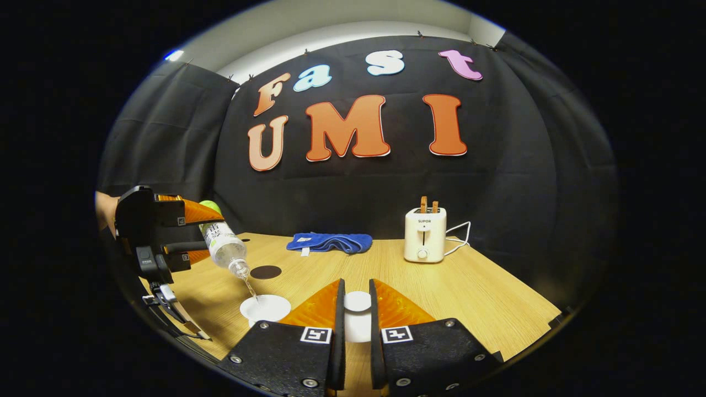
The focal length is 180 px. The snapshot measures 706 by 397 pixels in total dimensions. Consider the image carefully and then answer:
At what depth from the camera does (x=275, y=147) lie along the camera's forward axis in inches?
30.23

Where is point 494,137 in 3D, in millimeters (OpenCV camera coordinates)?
(538, -289, 470)

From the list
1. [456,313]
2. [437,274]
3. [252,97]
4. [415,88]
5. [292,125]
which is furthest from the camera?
[252,97]

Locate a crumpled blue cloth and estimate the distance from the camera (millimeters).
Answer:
(330, 242), 645 millimeters

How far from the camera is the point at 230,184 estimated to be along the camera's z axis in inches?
34.35

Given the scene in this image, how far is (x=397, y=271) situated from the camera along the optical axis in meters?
0.428

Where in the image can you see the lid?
[357, 315]

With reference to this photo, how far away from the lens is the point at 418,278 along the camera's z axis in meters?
0.372

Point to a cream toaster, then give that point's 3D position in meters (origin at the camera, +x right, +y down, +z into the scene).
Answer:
[423, 236], at (0.185, 0.102, 0.444)

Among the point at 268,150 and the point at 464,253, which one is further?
the point at 268,150

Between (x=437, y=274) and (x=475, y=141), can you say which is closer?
(x=437, y=274)

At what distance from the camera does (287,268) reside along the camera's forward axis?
475mm

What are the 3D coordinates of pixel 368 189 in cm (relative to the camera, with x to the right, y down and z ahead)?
(5.1, -5.8, 68.3)

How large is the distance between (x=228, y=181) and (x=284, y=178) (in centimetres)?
46.2

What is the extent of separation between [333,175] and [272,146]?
1.252ft

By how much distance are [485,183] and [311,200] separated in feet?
2.365

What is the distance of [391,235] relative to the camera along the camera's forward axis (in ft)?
2.291

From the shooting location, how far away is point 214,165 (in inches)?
34.17

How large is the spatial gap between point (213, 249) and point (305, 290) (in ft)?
0.797

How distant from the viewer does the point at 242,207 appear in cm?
86.3

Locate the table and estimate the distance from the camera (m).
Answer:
(469, 292), 0.261 m
